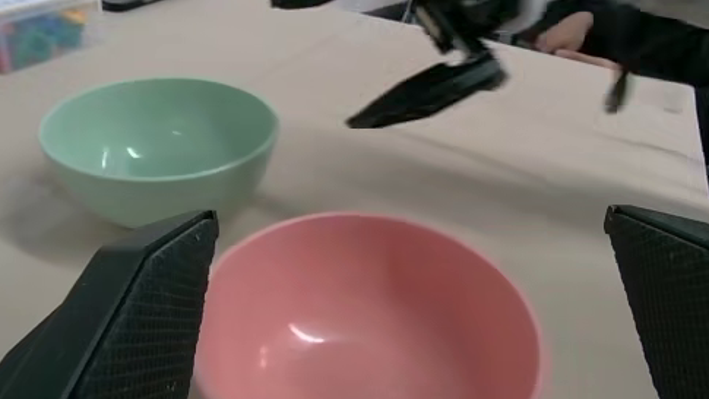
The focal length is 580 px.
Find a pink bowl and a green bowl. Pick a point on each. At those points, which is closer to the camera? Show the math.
Pink bowl: pixel (367, 351), depth ≈ 27.6 cm
Green bowl: pixel (154, 141), depth ≈ 40.0 cm
Comparison: 27.6 < 40.0
Answer: pink bowl
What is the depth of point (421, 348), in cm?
27.3
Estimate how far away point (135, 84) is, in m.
0.397
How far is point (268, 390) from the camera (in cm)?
25.2
